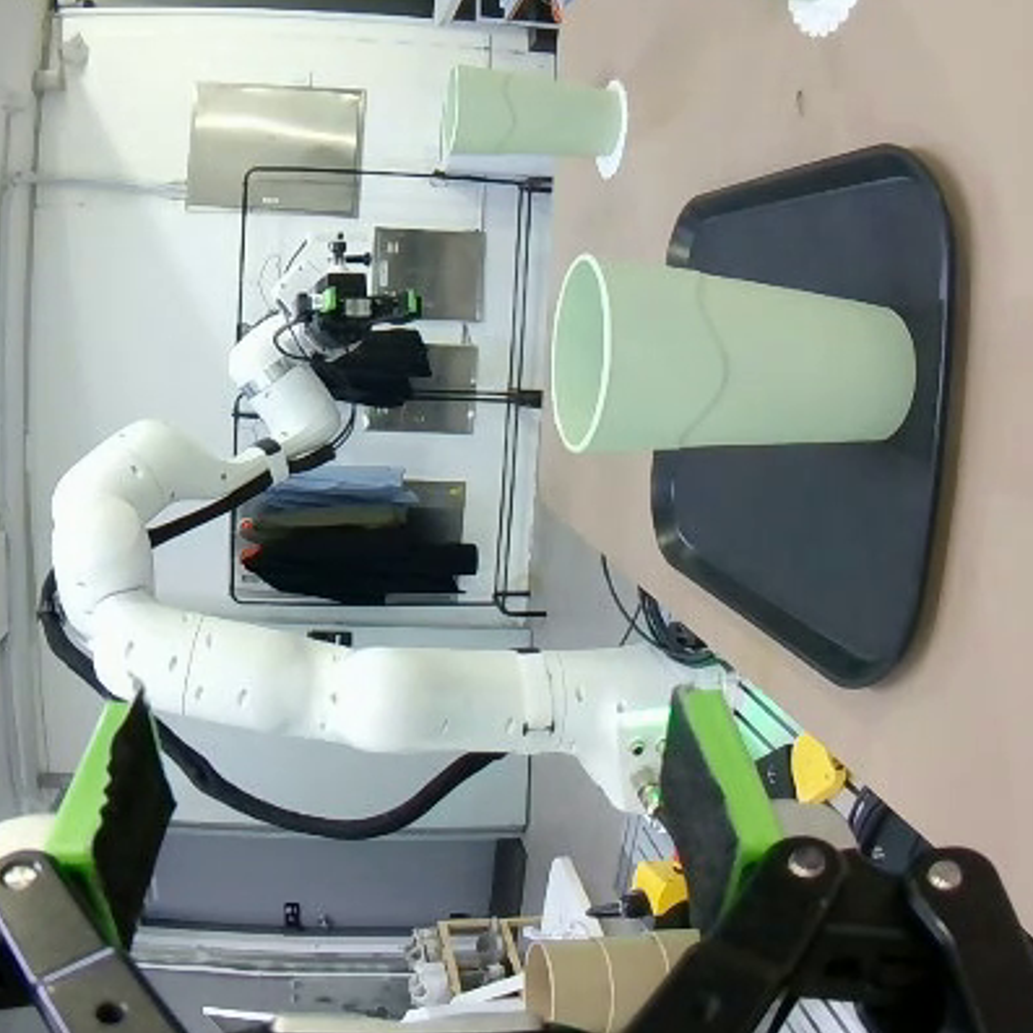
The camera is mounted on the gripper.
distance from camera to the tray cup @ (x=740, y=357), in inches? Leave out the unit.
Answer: 14.8
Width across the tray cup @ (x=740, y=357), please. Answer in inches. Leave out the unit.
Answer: 2.9
